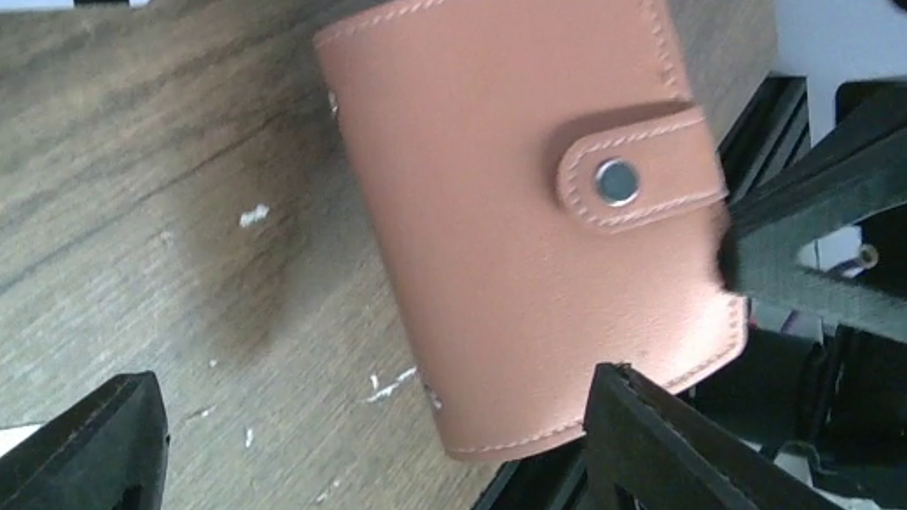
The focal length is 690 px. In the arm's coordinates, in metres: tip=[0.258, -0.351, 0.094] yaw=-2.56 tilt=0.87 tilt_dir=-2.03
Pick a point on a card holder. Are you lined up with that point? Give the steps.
Card holder: pixel (526, 133)
Spot straight below the gripper: (107, 307)
Offset right in the picture ≈ 0.064 m
Offset up in the picture ≈ 0.039 m
Picture right, in the arm's axes = (cos(yaw), sin(yaw)) = (cos(-2.56), sin(-2.56)) = (-0.836, -0.549)
Picture up, in the arm's axes = (-sin(yaw), cos(yaw)) = (0.549, -0.836)
Move = offset right × picture right + offset up × picture up = 0.064 × (-0.836, -0.549) + 0.039 × (0.549, -0.836) = (-0.032, -0.068) m
New position = tip + move = (0.258, -0.351) + (-0.032, -0.068) = (0.226, -0.419) m
Length of the move = √((-0.032)² + (-0.068)²) = 0.075 m
Lined up (within 0.02 m)? 0.075 ≥ 0.02, so no
